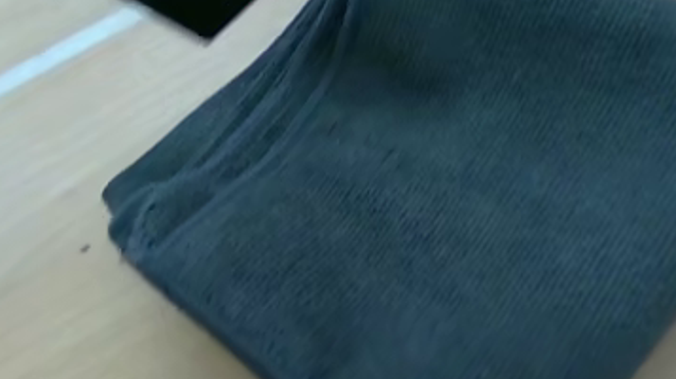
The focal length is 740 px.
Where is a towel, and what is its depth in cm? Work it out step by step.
Location: (498, 186)
Edges: (298, 14), (662, 332)
Apparent span = sqrt((662 - 298)**2 + (332 - 14)**2) = 483 px
True span ~ 17.0 cm
Depth = focal length * true span / apparent span = 740 * 17.0 / 483 = 26.0 cm
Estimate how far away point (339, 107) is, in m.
0.263
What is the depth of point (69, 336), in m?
0.284
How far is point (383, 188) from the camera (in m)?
0.249
